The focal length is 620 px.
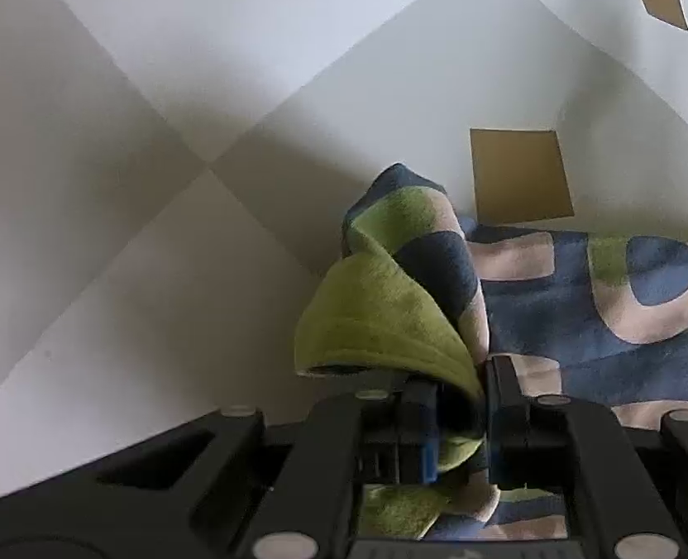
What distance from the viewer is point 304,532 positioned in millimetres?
68

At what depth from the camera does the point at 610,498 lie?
0.225ft

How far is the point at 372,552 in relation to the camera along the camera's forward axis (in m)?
0.06

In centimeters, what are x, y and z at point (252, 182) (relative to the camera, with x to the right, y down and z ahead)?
(-3.2, -3.3, 21.0)

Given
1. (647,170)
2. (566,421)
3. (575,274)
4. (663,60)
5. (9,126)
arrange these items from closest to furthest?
(566,421)
(9,126)
(575,274)
(647,170)
(663,60)

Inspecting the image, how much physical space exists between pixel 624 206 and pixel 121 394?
214 mm

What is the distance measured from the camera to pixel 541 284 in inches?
8.82

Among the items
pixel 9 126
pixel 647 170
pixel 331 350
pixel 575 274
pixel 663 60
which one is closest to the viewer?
pixel 331 350

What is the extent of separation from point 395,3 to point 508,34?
0.06 meters

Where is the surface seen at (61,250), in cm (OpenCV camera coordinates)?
(-9.4, -0.7, 18.9)

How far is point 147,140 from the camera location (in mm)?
200

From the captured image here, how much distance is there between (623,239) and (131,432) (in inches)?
7.81

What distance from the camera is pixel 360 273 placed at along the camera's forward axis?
14.6 centimetres

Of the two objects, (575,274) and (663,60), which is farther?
(663,60)

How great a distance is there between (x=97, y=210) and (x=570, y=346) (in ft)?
0.57

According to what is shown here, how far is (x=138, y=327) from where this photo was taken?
19.3cm

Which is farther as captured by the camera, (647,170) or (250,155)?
(647,170)

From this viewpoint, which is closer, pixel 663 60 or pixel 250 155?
pixel 250 155

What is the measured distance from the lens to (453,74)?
248 mm

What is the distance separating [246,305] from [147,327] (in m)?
0.03

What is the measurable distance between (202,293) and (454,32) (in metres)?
0.15

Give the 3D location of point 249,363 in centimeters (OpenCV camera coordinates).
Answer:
(-3.2, 2.8, 20.1)

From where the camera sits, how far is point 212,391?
0.643ft
